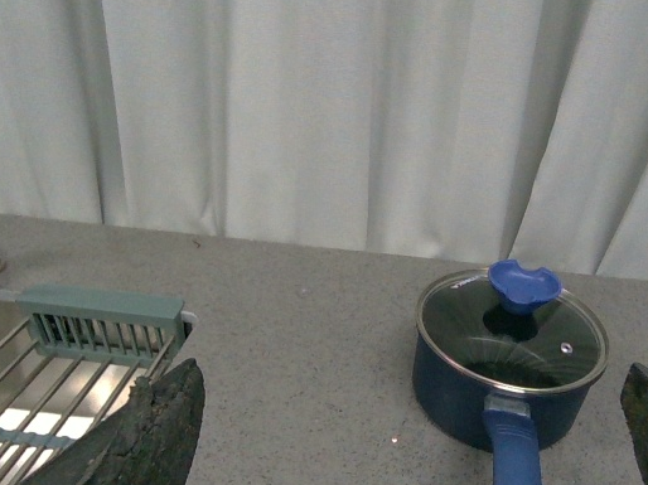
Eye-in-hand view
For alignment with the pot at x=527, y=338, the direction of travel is right.
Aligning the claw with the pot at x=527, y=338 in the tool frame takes 0.140 meters right and 0.202 meters down.
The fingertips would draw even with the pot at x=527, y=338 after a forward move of 0.291 meters.
